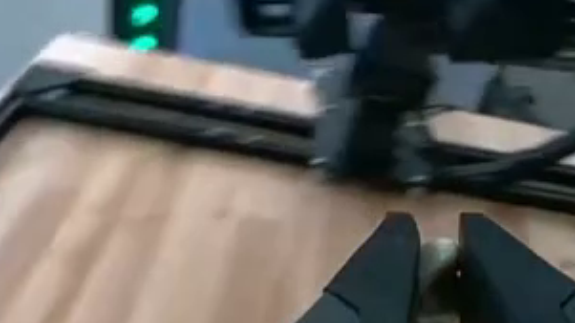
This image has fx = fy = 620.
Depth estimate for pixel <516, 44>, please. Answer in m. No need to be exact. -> about 0.23 m
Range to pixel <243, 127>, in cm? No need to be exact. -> about 70 cm
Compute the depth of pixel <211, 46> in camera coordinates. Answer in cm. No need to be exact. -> about 167 cm
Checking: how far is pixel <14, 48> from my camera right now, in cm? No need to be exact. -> about 240 cm
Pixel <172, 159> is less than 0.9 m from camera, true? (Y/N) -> Y
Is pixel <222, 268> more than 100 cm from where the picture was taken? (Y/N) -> N
